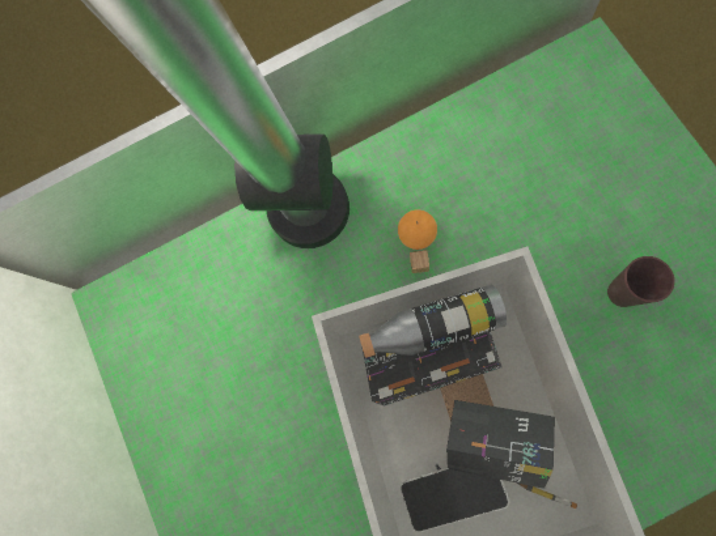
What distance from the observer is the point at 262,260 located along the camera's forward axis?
87.1 cm

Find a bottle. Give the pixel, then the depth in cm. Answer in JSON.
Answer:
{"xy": [439, 323], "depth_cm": 62.1}

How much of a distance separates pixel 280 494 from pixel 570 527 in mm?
437

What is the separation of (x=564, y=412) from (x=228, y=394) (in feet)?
1.718

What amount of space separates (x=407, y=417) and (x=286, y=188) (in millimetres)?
396

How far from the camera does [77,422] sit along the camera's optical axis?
744mm

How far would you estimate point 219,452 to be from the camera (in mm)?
798

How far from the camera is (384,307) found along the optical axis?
27.56 inches

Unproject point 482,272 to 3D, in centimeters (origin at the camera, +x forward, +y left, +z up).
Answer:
(66.9, -17.0, -0.6)

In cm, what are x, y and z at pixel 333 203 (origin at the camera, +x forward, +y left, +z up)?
(84.2, 4.1, 10.9)

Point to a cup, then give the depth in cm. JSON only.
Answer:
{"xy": [643, 283], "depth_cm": 74.8}

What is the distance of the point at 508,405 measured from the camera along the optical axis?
2.473 ft

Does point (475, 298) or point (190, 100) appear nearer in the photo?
point (190, 100)

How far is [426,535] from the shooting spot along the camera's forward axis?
724mm

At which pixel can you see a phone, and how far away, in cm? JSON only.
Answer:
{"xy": [450, 498], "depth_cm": 70.4}

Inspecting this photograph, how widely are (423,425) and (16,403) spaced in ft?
1.840

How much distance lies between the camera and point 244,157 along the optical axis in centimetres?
57.8

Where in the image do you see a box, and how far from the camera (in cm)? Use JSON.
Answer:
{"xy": [501, 443], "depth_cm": 59.2}

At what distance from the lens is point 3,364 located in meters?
0.670
